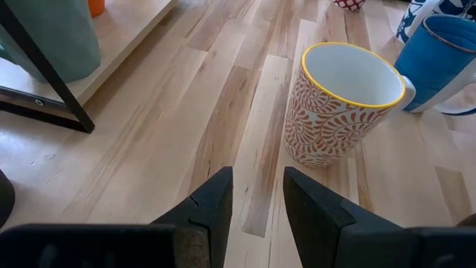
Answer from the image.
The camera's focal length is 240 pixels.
Q: Rotate the picture 90 degrees clockwise: which edge, bottom or top, is the teal mug located at (55, 21) now closer to?
(1) top
(2) bottom
A: (1) top
Q: Which side of the teal mug located at (55, 21), left or right from the camera's view, is nearer to the patterned mug located at (351, 88) for a hand to reach in?
(1) right
(2) left
A: (1) right
Q: Picture a shutter sliding down over the image from the top. Which gets covered first: the teal mug located at (55, 21) or the patterned mug located at (351, 88)?
(1) the teal mug
(2) the patterned mug
A: (1) the teal mug
Q: Would the test x > width / 2 evaluate to true for the patterned mug located at (351, 88)?
(1) yes
(2) no
A: (1) yes
